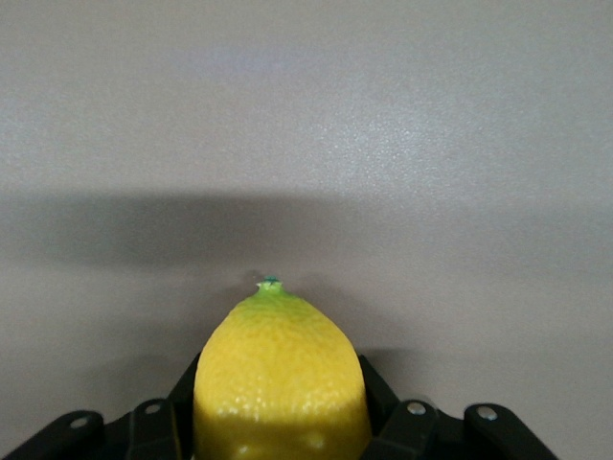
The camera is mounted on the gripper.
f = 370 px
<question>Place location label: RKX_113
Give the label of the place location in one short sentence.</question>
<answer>The place location label is RKX_113.</answer>
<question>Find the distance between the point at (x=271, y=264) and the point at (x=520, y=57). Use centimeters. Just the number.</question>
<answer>12.8</answer>
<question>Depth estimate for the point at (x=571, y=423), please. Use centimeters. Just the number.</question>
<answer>16.2</answer>
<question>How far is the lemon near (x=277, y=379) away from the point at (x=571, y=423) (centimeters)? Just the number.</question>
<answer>14.3</answer>
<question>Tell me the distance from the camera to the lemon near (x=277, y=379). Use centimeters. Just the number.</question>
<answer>10.7</answer>
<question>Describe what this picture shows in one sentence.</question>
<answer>A yellow lemon with a greenish tip sits between two black gripper fingers in front of a plain grey surface.</answer>
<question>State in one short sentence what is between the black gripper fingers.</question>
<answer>A yellow lemon is between the black gripper fingers.</answer>
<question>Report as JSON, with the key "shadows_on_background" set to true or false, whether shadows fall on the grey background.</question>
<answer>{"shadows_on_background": true}</answer>
